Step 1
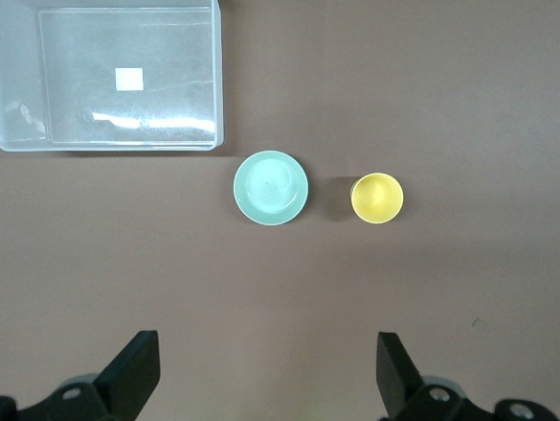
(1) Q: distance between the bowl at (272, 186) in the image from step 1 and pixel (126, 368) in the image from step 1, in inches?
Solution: 20.6 inches
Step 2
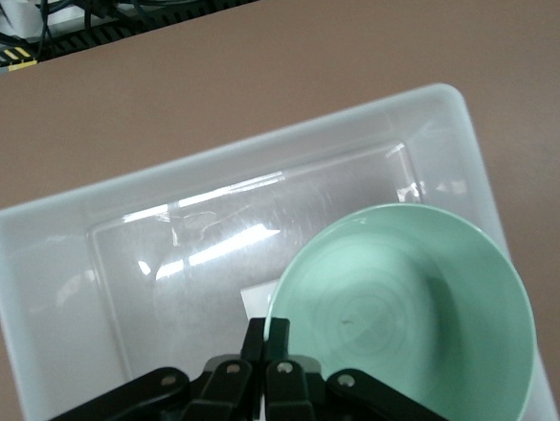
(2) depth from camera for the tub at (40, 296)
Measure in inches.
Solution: 10.9 inches
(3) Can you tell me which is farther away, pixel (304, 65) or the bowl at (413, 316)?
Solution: pixel (304, 65)
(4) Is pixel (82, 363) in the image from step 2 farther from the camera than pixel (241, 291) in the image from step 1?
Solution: no
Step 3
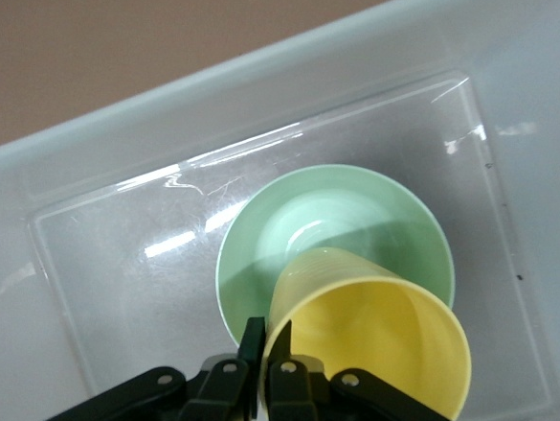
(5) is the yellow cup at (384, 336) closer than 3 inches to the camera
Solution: no
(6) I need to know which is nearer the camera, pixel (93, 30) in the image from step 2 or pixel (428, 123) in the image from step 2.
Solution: pixel (428, 123) in the image from step 2
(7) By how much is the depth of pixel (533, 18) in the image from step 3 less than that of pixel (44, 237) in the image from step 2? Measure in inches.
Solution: 5.5 inches
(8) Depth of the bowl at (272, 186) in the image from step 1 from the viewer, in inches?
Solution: 25.1 inches
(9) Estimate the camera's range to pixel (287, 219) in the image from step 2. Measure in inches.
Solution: 12.9 inches
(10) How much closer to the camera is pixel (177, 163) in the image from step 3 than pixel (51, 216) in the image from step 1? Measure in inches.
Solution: 16.4 inches
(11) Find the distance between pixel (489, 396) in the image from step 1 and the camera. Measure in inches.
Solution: 26.5 inches
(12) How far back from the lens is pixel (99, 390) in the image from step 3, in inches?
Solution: 10.2 inches
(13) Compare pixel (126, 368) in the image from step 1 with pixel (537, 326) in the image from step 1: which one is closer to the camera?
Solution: pixel (126, 368) in the image from step 1
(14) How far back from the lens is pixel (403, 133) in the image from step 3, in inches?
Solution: 8.7 inches
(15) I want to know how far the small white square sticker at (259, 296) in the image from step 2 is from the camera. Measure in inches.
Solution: 12.9 inches
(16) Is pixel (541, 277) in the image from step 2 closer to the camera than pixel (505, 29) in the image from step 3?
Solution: no
